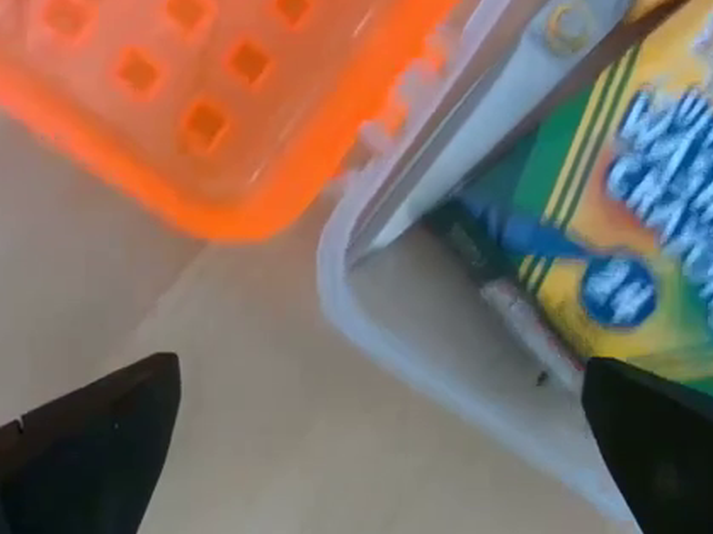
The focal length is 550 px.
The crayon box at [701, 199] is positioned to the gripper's right.
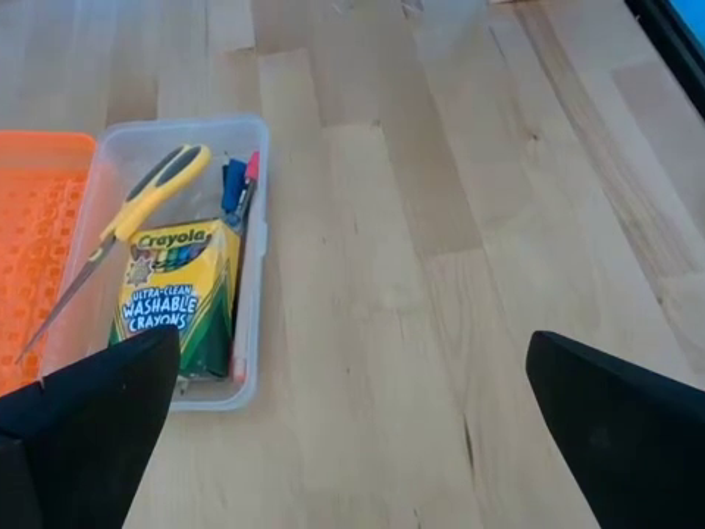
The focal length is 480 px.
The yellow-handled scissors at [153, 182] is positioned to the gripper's left.
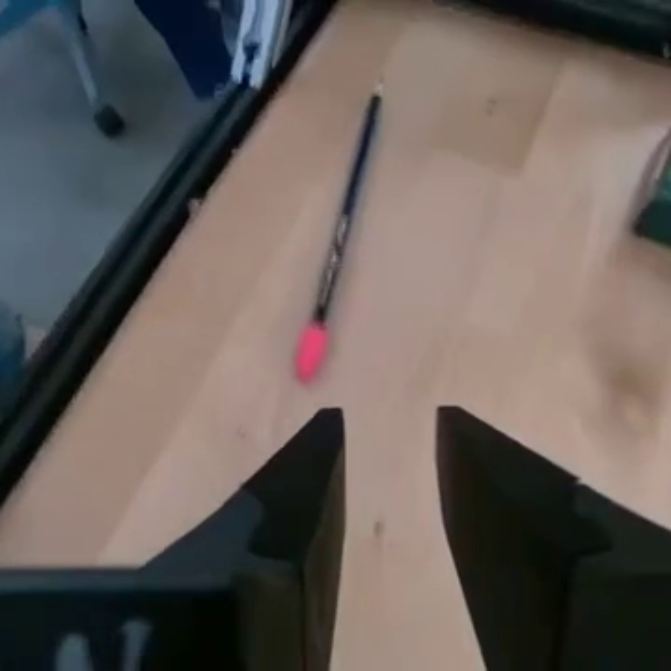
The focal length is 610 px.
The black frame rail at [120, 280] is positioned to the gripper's left.
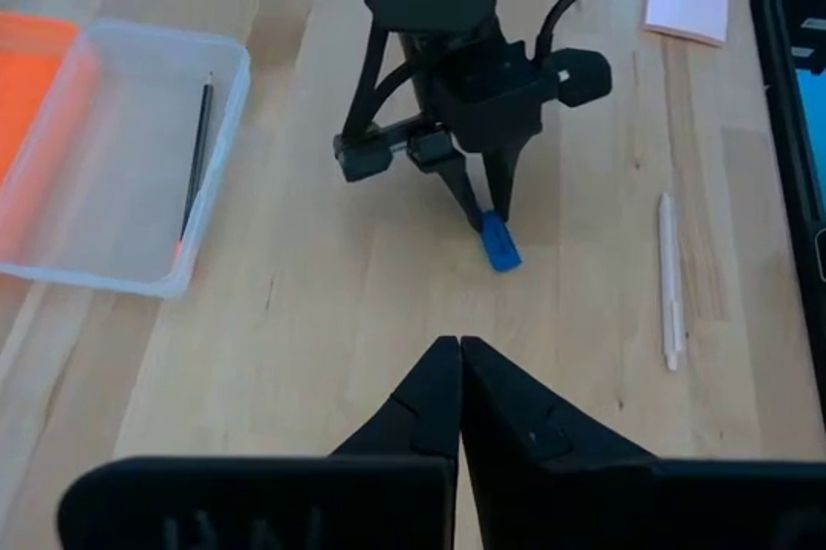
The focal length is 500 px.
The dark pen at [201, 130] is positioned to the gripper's left.
